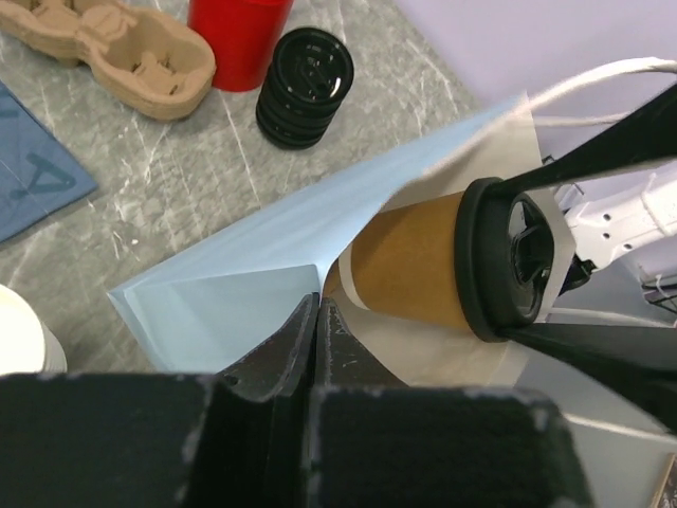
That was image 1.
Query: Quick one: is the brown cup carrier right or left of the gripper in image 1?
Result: Left.
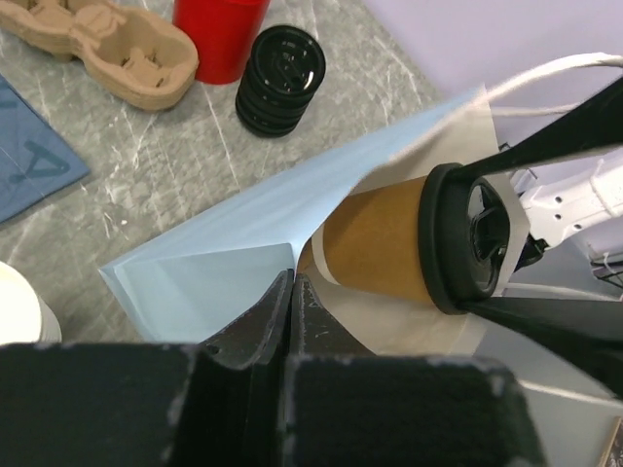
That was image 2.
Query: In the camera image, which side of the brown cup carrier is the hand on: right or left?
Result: Right.
